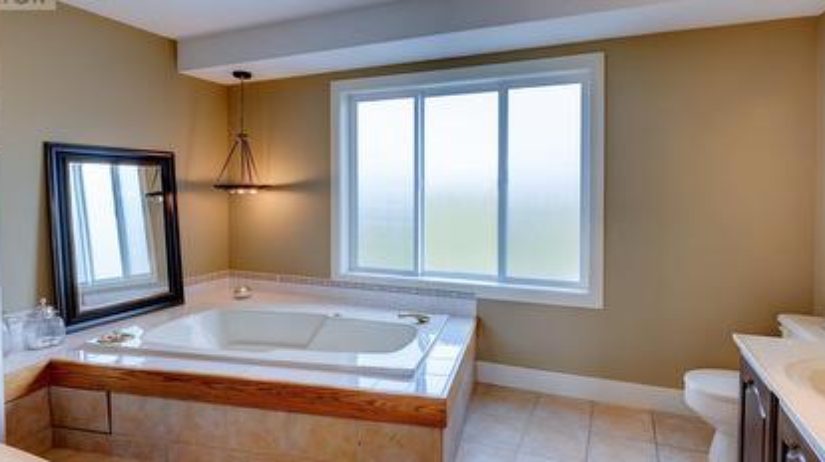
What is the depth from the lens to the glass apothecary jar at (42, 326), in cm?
246.9
